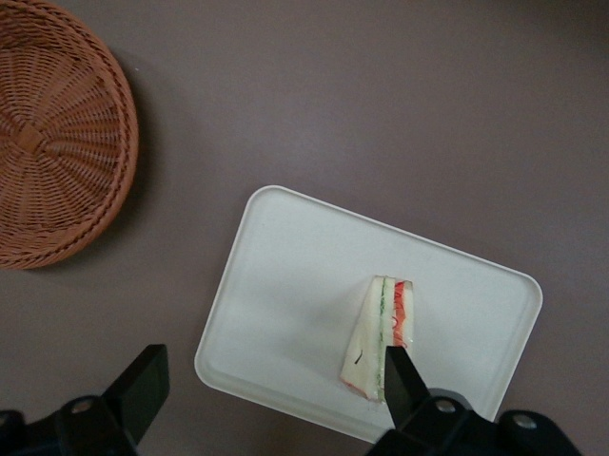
distance camera the point at column 401, row 92
Use m. Digits only.
0.438
What's the 3D distance the point at column 173, row 267 to the point at column 499, row 104 in m? Digits only.
0.441
Need depth of the point at column 326, row 423 from the camera. Use m. Digits only.
0.465
Depth to the point at column 173, row 267, please. Use m. Digits only.
0.457
